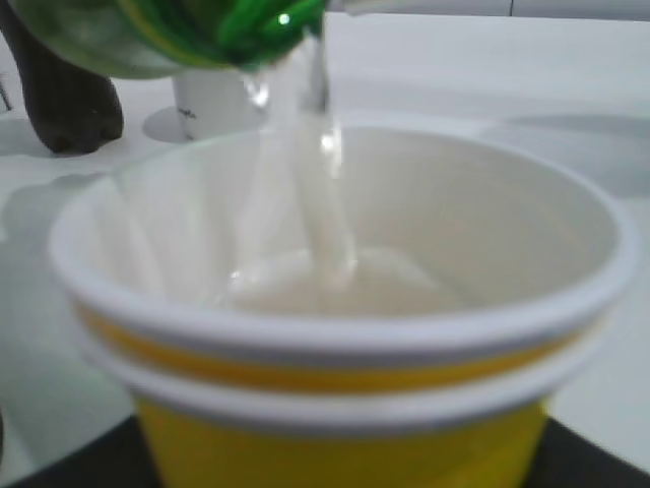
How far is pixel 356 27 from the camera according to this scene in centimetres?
59.8

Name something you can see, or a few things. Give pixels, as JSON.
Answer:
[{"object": "cup", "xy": [335, 408]}]

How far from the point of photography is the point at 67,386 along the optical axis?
187 millimetres

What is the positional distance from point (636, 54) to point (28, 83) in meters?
0.512

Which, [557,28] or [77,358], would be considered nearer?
[77,358]

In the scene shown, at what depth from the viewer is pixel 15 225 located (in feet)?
0.926

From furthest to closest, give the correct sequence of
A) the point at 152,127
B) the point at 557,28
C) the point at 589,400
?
the point at 557,28
the point at 152,127
the point at 589,400

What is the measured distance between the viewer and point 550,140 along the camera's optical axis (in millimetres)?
339

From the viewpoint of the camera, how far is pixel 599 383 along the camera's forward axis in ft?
0.582

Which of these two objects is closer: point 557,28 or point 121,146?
point 121,146

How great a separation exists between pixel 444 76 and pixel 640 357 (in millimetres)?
326

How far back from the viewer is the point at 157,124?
390 mm

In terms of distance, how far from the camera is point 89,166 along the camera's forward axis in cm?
33.8

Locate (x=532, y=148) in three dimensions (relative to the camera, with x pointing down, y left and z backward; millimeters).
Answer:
(-51, -136, -330)

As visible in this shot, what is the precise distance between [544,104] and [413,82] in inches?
4.42

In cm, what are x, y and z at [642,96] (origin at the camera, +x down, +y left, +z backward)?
(-10.2, -24.7, -39.3)

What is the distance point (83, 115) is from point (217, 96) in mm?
101

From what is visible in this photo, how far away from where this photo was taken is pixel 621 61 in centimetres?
45.7
